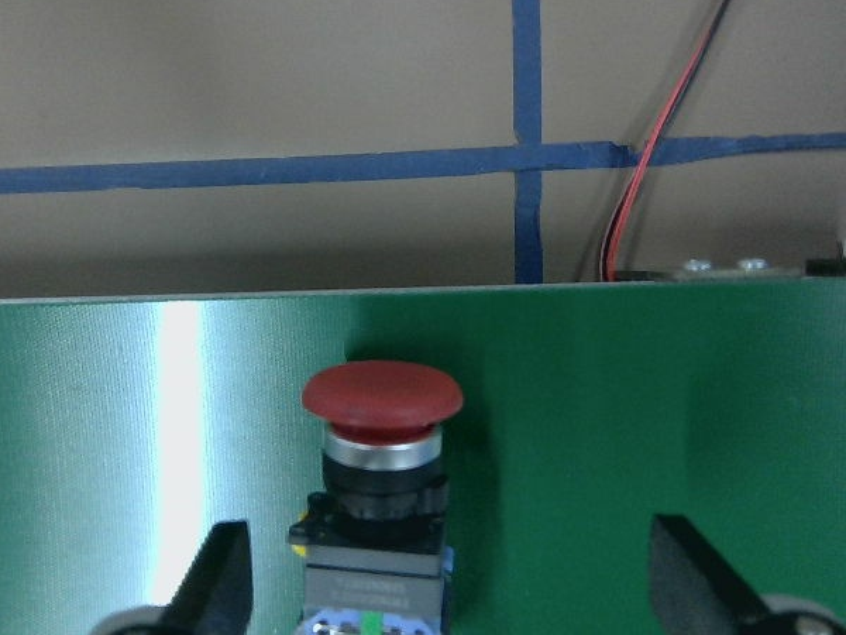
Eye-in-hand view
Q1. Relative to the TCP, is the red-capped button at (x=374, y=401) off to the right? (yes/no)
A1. no

